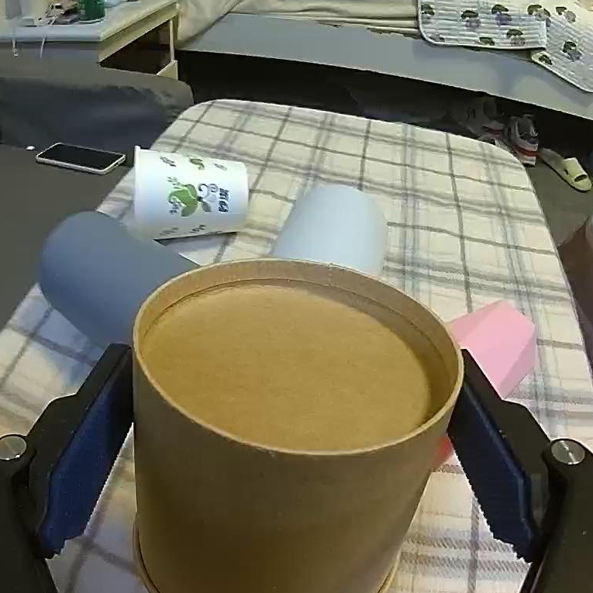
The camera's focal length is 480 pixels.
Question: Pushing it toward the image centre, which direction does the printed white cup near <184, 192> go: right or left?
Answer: Right

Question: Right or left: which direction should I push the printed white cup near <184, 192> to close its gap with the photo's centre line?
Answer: Right

